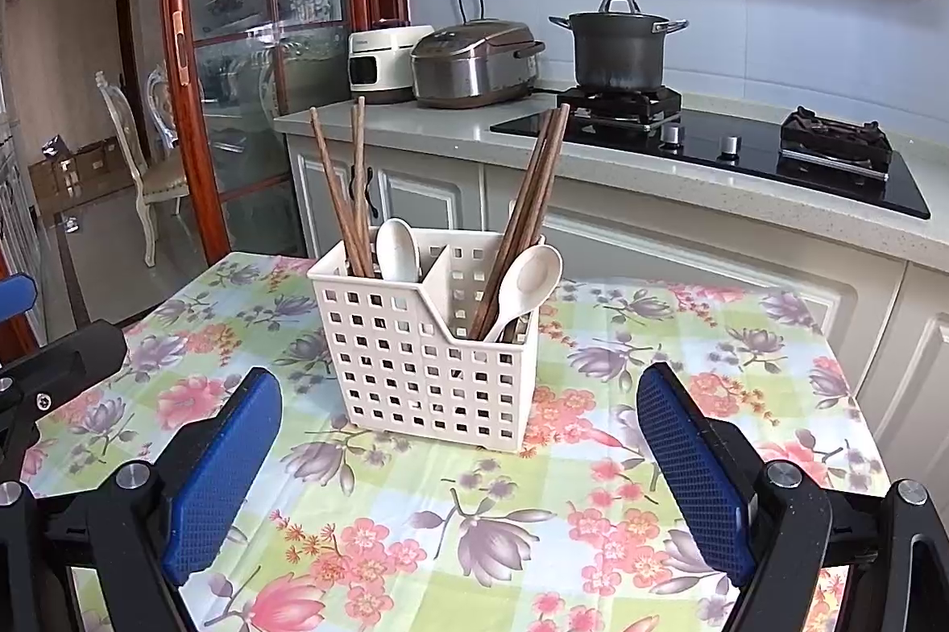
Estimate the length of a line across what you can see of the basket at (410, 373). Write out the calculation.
True size ≈ 16.1 cm
Edge pixels: (414, 435), (428, 228)
Size in pixels = sqrt((428 - 414)^2 + (435 - 228)^2) = 207 px
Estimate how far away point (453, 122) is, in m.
1.077
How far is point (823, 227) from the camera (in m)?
0.521
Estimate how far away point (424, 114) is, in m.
1.200
